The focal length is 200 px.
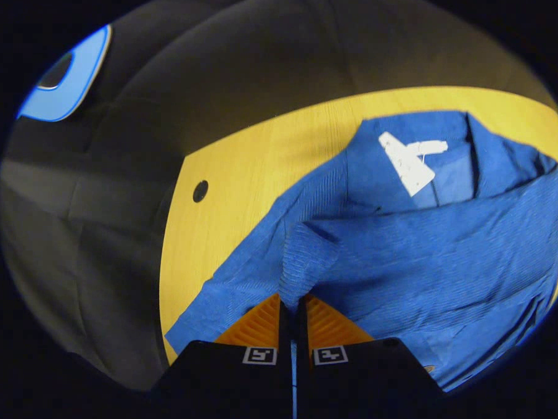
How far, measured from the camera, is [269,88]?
25.0 centimetres

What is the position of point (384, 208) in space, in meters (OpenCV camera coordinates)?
(0.106, -0.001, 0.179)

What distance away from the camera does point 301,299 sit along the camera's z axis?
129mm

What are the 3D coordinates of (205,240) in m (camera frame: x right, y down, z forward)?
(-0.128, 0.062, 0.321)

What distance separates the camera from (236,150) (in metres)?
0.353

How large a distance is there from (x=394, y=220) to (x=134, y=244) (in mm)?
761

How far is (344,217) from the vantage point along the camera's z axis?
0.196 meters

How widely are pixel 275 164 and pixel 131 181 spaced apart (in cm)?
44.1

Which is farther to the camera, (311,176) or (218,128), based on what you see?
(218,128)

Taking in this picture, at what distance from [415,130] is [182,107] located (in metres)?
0.350

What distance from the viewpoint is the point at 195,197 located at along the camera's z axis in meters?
0.382

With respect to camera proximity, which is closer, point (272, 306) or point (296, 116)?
point (272, 306)

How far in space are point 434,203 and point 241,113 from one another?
33.5cm

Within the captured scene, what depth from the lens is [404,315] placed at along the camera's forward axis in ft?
0.399

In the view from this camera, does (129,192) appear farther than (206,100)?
Yes

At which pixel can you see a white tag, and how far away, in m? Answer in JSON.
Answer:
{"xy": [408, 163], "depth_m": 0.179}

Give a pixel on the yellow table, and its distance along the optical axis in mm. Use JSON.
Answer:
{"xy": [235, 187], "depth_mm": 319}

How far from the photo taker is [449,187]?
146 millimetres

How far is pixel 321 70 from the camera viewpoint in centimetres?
20.9
